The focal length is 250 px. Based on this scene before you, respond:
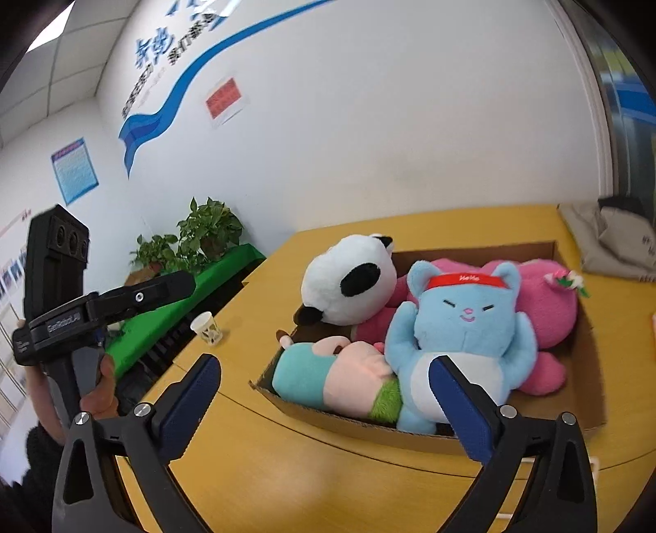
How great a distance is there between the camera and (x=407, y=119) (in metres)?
0.595

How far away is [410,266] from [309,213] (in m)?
0.634

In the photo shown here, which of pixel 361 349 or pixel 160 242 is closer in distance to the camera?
pixel 361 349

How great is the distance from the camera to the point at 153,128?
1.080m

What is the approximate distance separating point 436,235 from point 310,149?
53.2 centimetres

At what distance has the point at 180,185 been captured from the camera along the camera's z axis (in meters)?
1.299

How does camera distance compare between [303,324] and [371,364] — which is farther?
[303,324]

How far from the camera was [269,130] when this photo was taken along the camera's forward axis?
826 mm

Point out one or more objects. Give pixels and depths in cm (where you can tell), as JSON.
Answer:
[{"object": "pink plush", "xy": [545, 299]}, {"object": "paper cup", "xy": [207, 328], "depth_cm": 56.0}, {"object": "red headband", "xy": [466, 279], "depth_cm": 21.6}, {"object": "cardboard box", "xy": [328, 418], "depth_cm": 25.4}, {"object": "panda", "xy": [348, 283], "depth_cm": 30.8}, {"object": "grey folded cloth", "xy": [611, 242]}]

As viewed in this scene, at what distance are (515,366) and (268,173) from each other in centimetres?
103.3

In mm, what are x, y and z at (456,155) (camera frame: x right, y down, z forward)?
(387, -365, 595)

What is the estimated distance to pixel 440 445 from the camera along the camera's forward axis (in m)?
0.189

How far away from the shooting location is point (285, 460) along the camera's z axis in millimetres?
282

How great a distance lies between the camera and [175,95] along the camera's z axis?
86.8 cm

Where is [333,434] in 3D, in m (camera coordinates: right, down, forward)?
(0.011, 0.215, 0.297)

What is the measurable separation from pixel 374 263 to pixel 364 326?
104 millimetres

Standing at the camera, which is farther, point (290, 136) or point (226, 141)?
point (226, 141)

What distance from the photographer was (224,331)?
64.8cm
